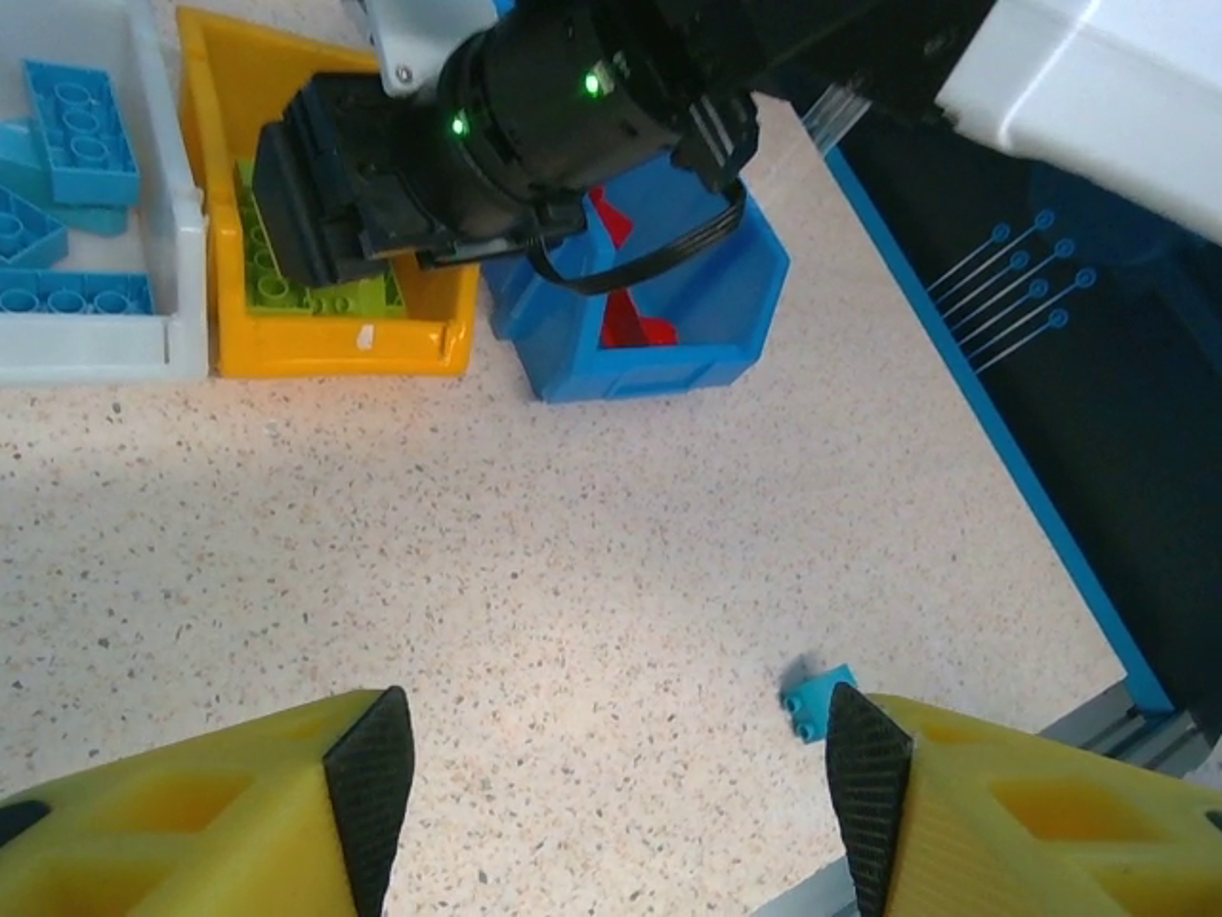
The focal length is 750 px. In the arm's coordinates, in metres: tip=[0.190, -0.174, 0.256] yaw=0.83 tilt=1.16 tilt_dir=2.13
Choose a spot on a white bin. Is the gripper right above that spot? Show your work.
White bin: pixel (115, 344)
Spot straight below the gripper: (273, 884)
Error right in the picture ≈ -0.115 m
Error up in the picture ≈ 0.181 m
Picture right, in the arm's axes = (cos(yaw), sin(yaw)) = (cos(0.83), sin(0.83)) = (0.675, 0.738)
Picture up, in the arm's axes = (-sin(yaw), cos(yaw)) = (-0.738, 0.675)
Move = error right × picture right + error up × picture up = -0.115 × (0.675, 0.738) + 0.181 × (-0.738, 0.675) = (-0.211, 0.037) m
Goal = tip + move = (0.190, -0.174) + (-0.211, 0.037) = (-0.021, -0.137) m
Length of the move = √((-0.211)² + 0.037²) = 0.214 m
Lined up (within 0.02 m)? 0.214 ≥ 0.02, so no
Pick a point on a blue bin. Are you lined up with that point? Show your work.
Blue bin: pixel (650, 352)
Spot straight below the gripper: (273, 884)
Error right in the picture ≈ 0.129 m
Error up in the picture ≈ 0.275 m
Picture right, in the arm's axes = (cos(yaw), sin(yaw)) = (cos(0.83), sin(0.83)) = (0.675, 0.738)
Picture up, in the arm's axes = (-sin(yaw), cos(yaw)) = (-0.738, 0.675)
Move = error right × picture right + error up × picture up = 0.129 × (0.675, 0.738) + 0.275 × (-0.738, 0.675) = (-0.116, 0.281) m
Goal = tip + move = (0.190, -0.174) + (-0.116, 0.281) = (0.074, 0.107) m
Length of the move = √((-0.116)² + 0.281²) = 0.304 m
Lined up (within 0.02 m)? 0.304 ≥ 0.02, so no
